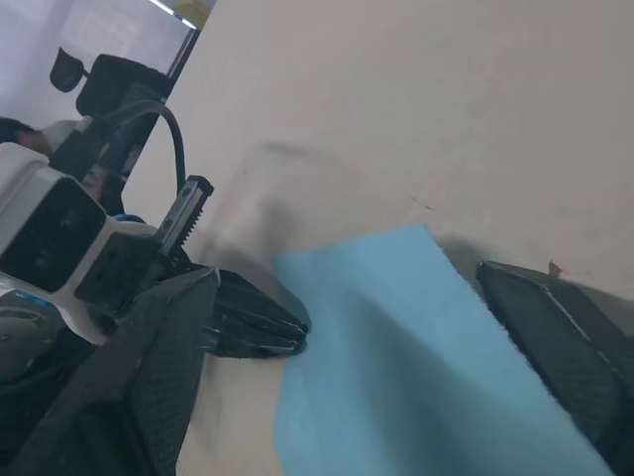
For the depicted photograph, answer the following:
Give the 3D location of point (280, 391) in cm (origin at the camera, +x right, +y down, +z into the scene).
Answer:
(-1.5, 6.2, 15.6)

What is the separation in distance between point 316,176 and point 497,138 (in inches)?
3.68

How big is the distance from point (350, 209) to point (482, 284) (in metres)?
0.08

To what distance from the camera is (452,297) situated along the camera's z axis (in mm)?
106

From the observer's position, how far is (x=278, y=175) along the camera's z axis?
229 millimetres

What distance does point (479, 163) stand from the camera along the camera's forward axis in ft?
0.41

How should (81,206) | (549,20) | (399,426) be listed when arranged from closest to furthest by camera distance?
1. (399,426)
2. (549,20)
3. (81,206)

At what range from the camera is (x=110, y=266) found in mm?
177

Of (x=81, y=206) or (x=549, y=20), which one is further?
(x=81, y=206)

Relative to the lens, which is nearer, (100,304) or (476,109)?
(476,109)

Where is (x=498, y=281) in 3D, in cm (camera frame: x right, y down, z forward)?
(4.2, 1.1, 9.1)

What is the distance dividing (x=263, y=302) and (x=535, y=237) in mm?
102

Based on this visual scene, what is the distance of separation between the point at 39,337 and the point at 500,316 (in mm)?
328

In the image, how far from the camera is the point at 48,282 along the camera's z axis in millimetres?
159

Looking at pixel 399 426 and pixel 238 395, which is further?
pixel 238 395

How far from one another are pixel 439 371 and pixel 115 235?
0.15 m

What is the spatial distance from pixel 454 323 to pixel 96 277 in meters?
0.15

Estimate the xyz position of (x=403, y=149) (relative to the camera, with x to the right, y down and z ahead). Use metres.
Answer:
(0.034, -0.035, 0.156)

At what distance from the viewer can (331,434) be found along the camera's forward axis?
12.2cm

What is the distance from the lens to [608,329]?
0.213 ft

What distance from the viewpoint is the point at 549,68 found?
11.9cm

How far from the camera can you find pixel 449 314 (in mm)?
103

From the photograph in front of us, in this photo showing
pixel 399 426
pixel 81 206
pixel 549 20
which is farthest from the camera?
pixel 81 206
